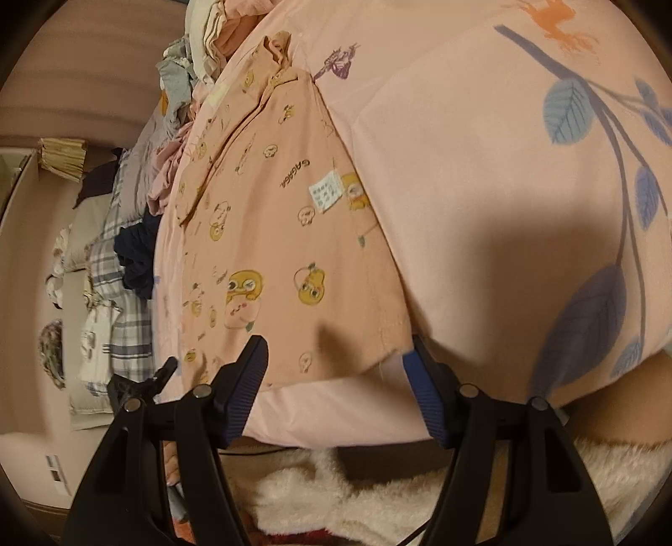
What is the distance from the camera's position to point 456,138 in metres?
0.101

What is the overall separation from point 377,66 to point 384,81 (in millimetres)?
21

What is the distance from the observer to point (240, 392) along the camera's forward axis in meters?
0.079

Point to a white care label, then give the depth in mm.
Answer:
(326, 191), 151 mm

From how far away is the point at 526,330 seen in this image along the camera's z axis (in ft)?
0.261

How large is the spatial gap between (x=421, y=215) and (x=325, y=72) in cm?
16.9

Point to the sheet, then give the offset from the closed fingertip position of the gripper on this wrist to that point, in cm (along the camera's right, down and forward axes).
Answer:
(483, 168), offset (6.4, -8.3, -3.6)

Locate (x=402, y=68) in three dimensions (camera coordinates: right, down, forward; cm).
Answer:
(4.3, -13.1, 12.1)

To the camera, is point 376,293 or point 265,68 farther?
point 265,68

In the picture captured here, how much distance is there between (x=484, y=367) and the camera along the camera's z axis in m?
0.090

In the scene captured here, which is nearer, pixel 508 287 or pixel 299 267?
pixel 508 287

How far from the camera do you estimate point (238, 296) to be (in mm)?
199

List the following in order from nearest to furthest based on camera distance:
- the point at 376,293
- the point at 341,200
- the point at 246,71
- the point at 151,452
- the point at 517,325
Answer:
the point at 151,452, the point at 517,325, the point at 376,293, the point at 341,200, the point at 246,71

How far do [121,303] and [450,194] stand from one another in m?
0.964

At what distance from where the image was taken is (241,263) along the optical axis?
209mm

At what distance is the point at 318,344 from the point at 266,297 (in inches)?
2.29

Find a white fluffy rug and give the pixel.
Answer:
[336, 496]

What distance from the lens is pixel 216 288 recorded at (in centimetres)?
26.4

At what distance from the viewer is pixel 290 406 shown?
0.570ft

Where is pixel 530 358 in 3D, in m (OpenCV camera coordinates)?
(0.078, 0.034, 0.077)
